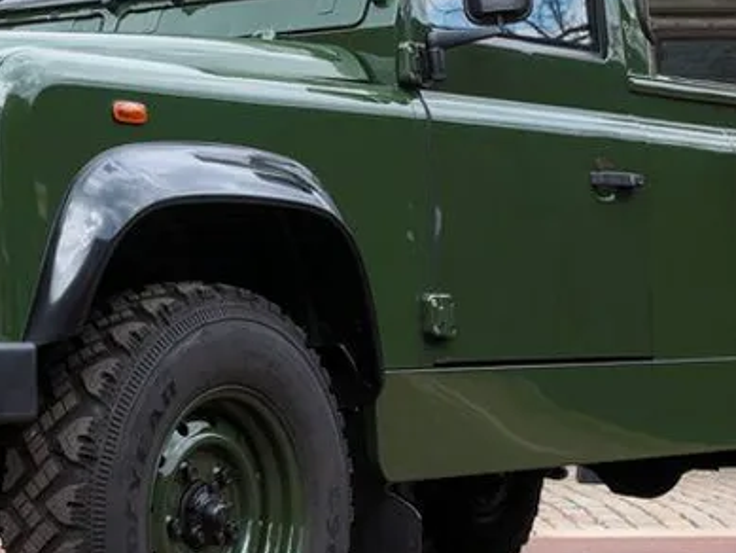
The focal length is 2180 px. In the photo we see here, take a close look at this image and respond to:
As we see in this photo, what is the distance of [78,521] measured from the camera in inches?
176

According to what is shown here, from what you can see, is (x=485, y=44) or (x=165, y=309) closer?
(x=165, y=309)

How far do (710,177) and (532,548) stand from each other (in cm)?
376

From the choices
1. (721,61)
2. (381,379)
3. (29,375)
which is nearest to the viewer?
(29,375)

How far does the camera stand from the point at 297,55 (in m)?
5.45

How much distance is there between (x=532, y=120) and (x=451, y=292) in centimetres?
68

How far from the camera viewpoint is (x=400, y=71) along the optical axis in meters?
5.62

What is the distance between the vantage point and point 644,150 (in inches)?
254

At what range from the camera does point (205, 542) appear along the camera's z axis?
16.0 feet

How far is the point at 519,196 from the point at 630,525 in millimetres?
5477

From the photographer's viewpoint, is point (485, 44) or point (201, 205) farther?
point (485, 44)

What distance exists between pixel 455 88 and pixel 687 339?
1.27 m

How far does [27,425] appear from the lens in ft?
15.1

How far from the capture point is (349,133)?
5.30 m

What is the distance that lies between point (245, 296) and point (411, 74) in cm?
97

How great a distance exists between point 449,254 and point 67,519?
1.53 m

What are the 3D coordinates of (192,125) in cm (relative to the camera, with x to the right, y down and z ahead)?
(-39, -33, 484)

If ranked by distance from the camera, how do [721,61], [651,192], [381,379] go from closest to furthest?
[381,379]
[651,192]
[721,61]

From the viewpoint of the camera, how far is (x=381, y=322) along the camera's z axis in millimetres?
5367

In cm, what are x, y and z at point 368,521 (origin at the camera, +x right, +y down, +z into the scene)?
(0, 61, 550)

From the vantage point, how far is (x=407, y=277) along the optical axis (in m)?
5.48

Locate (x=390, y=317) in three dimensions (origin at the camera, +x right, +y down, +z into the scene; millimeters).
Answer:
(56, 100, 5407)

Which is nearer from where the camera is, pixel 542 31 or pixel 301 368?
pixel 301 368
